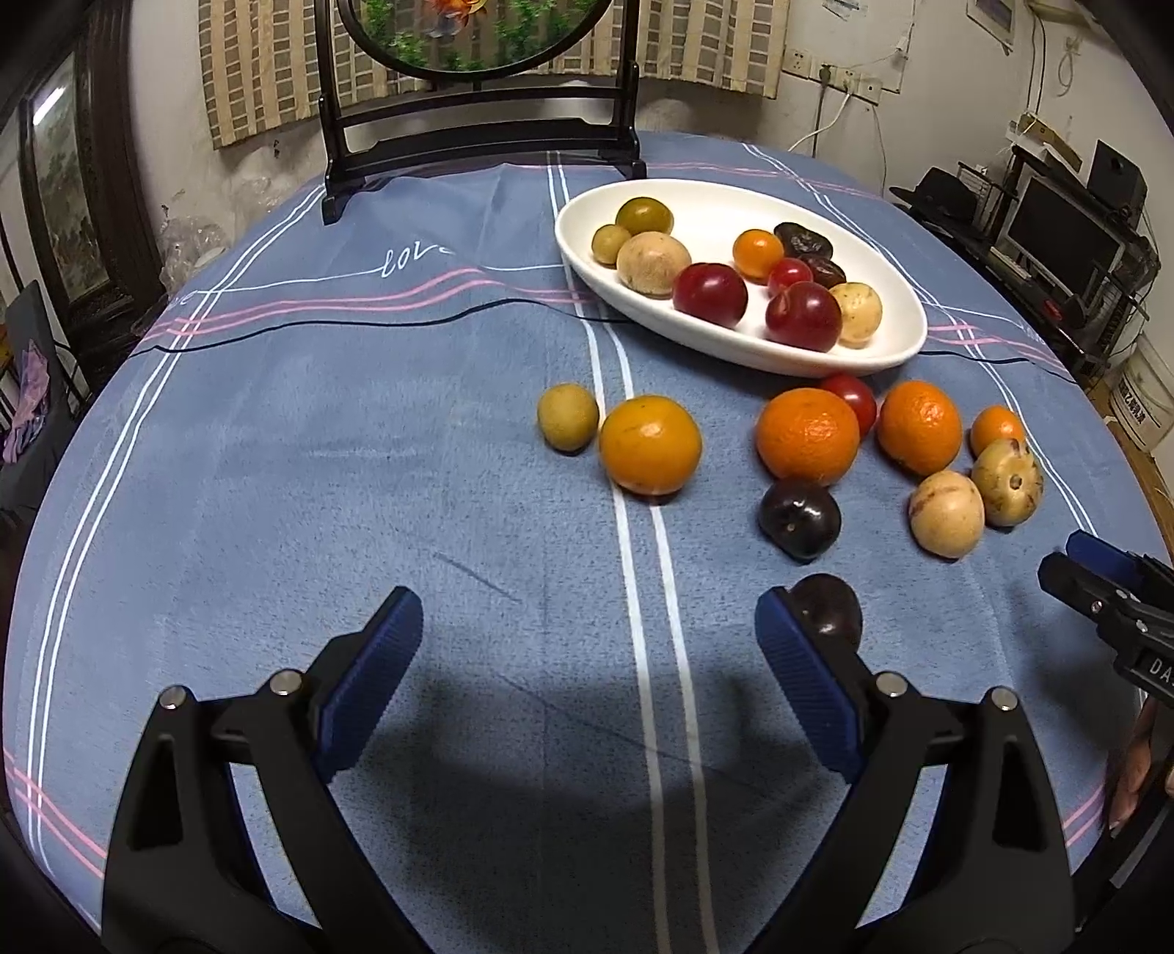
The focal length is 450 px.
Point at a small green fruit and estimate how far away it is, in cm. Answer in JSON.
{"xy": [567, 416], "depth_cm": 17.4}
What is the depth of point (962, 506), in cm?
13.9
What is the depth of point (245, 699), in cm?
5.8
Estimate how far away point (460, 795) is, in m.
0.103
